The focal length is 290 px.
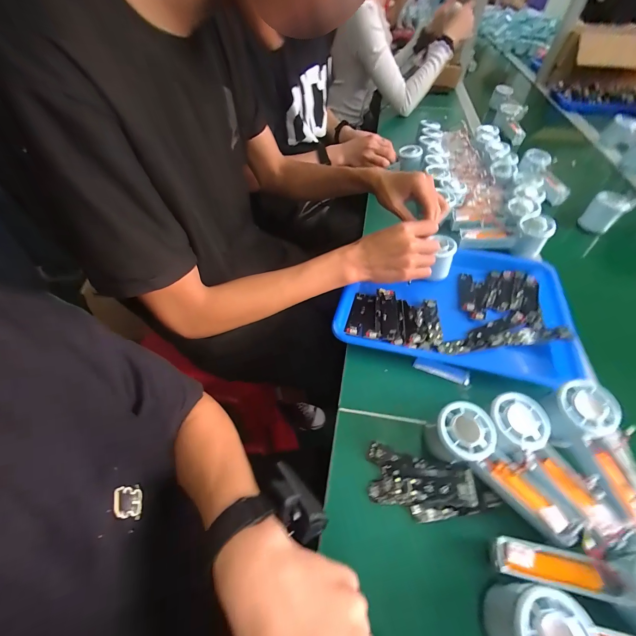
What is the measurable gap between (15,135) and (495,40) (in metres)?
2.31

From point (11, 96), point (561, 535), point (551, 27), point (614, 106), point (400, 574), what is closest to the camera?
point (11, 96)

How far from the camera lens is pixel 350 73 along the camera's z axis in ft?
3.21

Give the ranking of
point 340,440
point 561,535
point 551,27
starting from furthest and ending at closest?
point 551,27
point 340,440
point 561,535

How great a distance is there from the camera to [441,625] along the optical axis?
0.27 metres

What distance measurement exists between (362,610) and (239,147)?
0.66 meters

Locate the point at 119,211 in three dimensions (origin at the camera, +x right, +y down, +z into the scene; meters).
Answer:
(-0.177, -0.094, 0.261)

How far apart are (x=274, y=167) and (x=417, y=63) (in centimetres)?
83.2

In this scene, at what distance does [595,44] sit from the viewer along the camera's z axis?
3.376ft

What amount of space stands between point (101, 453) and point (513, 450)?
1.248 ft

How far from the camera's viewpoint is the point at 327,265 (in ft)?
1.38

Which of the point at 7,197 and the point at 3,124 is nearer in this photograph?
the point at 3,124

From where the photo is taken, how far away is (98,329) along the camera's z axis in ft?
0.73

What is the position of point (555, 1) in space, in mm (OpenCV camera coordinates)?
(1278, -1700, 1577)

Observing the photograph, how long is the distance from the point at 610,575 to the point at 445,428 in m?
0.17

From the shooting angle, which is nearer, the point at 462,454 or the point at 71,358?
the point at 71,358

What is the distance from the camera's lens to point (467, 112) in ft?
3.98

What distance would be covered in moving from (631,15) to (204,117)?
1.92 metres

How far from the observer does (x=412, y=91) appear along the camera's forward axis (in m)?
0.92

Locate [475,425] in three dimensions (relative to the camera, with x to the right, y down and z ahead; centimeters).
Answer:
(16.6, 11.3, 30.9)

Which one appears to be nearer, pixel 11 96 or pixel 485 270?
pixel 11 96

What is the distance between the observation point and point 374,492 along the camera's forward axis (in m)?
0.32

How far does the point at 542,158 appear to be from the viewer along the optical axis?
0.69m
